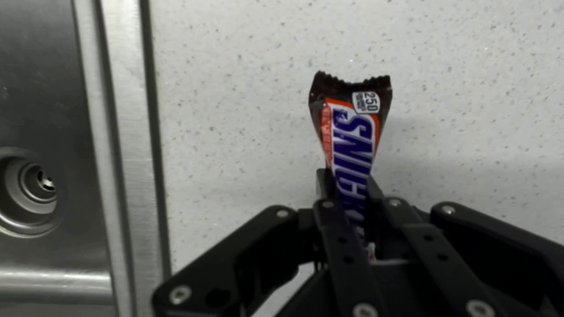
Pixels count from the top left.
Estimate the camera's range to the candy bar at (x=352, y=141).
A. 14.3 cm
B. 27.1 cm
A. 14.3 cm
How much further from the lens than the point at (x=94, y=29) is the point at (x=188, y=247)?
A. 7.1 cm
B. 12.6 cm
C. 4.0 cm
C. 4.0 cm
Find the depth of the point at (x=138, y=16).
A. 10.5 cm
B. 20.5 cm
B. 20.5 cm
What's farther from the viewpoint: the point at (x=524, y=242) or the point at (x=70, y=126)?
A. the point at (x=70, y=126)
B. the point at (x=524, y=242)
A. the point at (x=70, y=126)
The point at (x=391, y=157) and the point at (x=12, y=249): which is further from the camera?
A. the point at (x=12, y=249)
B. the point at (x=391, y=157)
A. the point at (x=12, y=249)
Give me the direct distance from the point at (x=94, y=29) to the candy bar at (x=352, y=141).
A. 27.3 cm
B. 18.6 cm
B. 18.6 cm
